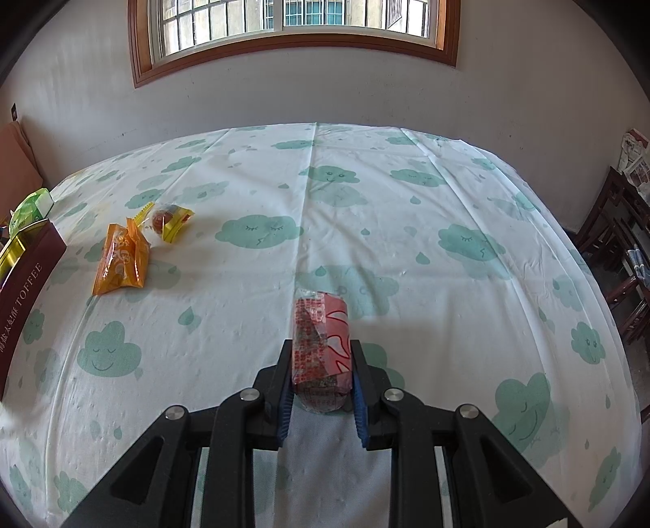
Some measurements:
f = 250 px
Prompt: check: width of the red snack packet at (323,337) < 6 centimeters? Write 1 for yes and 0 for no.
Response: 1

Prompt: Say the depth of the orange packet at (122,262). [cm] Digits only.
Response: 14.2

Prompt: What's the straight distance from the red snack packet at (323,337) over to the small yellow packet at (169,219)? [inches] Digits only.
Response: 6.9

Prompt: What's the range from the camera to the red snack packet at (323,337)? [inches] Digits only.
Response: 4.0

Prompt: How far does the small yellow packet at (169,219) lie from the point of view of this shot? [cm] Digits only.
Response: 18.5

